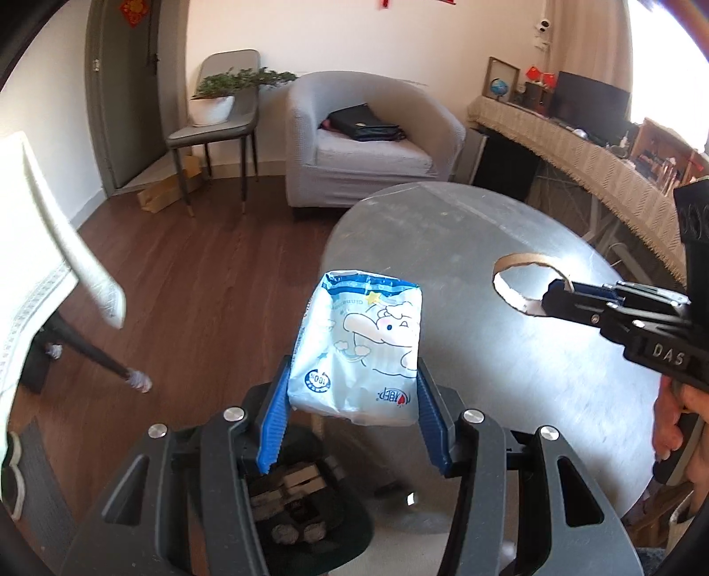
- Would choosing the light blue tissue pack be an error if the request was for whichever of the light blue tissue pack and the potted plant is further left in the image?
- Yes
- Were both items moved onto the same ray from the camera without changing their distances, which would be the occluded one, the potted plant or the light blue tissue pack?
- The potted plant
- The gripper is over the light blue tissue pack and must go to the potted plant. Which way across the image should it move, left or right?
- Left
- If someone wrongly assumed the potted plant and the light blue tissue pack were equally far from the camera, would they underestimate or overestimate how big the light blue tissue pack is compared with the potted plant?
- Overestimate
